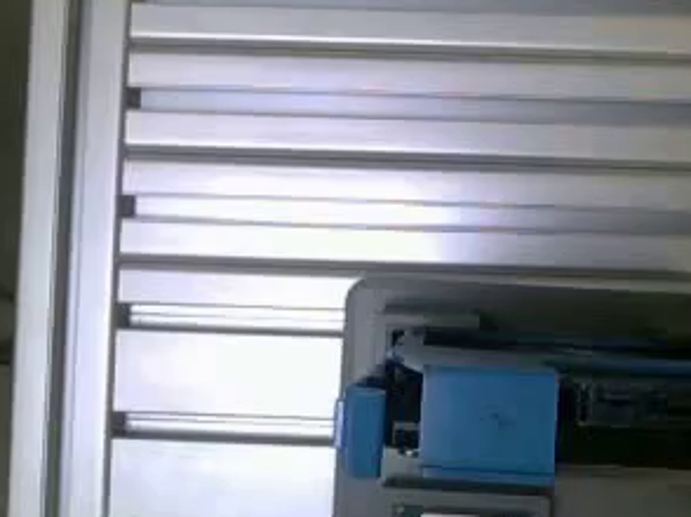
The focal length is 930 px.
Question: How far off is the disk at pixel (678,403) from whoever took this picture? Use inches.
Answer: 6.9 in

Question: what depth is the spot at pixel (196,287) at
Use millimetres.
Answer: 346 mm

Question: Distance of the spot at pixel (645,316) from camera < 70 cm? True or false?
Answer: true

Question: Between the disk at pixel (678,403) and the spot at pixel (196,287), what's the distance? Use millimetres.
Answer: 208 mm

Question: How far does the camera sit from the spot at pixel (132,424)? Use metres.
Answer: 0.352 m

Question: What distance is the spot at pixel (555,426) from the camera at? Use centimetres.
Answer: 17.3 cm

